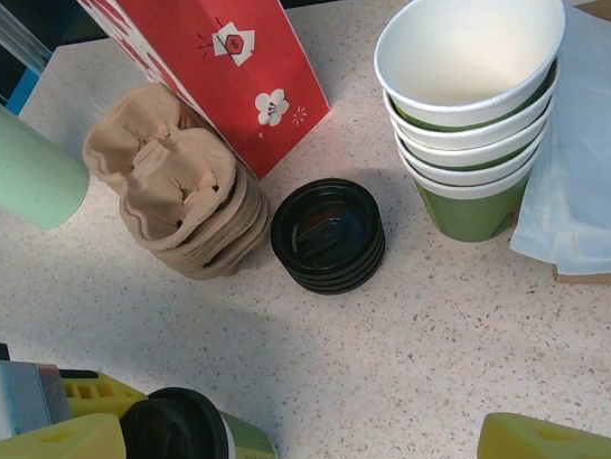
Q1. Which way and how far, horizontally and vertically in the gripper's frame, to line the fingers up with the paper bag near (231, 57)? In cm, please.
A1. 5.6 centimetres to the left and 7.2 centimetres up.

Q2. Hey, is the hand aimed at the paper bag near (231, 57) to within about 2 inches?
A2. No.

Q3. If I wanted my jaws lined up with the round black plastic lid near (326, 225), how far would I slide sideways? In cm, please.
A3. 2.5 centimetres to the right.

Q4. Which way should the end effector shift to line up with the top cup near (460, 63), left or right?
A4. Right.

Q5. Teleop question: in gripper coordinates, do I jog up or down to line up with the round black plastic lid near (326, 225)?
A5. Down.

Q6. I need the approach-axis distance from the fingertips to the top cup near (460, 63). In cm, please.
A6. 21.3 centimetres.

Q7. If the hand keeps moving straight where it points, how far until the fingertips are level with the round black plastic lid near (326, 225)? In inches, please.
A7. 11.1 inches.

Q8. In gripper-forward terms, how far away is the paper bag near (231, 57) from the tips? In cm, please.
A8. 33.9 centimetres.

